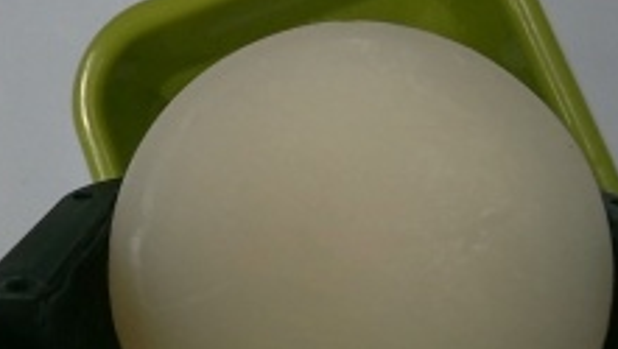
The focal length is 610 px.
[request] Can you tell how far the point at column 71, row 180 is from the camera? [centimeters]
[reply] The depth is 15.0cm.
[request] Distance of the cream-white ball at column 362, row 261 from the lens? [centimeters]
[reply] 7.2cm.
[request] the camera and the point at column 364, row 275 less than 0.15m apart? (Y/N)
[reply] Y
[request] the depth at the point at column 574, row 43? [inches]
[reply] It's about 5.8in away.
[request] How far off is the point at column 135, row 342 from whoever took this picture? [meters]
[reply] About 0.077m from the camera.
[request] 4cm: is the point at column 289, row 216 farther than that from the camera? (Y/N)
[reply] Y
